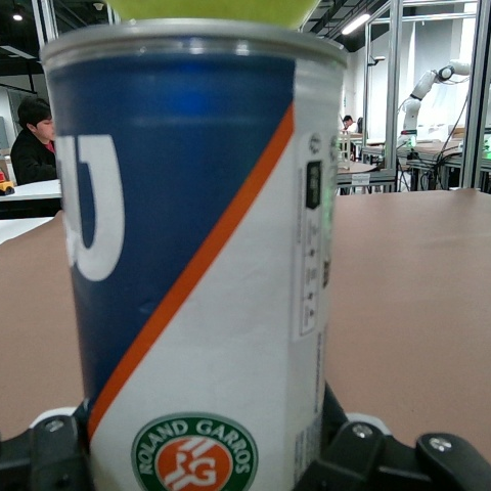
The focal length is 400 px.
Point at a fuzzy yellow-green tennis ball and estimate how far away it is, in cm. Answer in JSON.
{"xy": [286, 17], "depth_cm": 9.4}
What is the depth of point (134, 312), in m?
0.085
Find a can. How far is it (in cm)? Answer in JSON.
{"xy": [195, 123], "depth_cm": 7.3}
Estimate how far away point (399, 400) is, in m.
0.289
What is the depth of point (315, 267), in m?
0.091
